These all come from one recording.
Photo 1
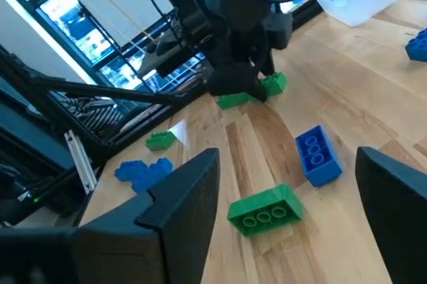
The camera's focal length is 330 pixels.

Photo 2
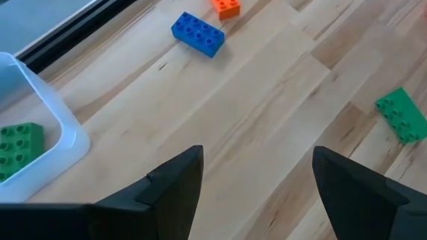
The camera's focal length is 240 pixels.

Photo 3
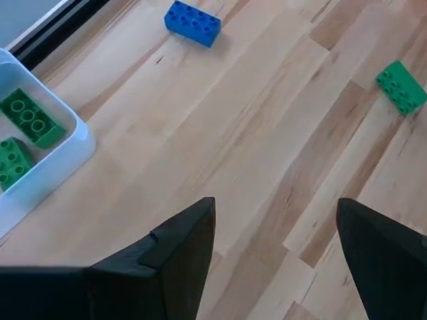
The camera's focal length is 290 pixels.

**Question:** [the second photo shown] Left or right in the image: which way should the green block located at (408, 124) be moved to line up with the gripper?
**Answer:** Left

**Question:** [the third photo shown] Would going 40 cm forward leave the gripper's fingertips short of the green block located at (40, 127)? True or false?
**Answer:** False

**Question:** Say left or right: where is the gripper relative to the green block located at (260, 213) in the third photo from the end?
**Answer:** Right

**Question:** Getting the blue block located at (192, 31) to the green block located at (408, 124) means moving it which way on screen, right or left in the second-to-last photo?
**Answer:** Right

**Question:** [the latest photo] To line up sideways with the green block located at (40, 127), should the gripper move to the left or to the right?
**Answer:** Left

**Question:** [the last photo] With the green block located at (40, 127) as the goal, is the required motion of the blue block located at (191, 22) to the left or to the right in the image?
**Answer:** Left

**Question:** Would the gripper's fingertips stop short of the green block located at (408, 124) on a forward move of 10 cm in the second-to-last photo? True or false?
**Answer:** True

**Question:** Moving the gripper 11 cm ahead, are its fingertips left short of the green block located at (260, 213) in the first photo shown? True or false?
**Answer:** True

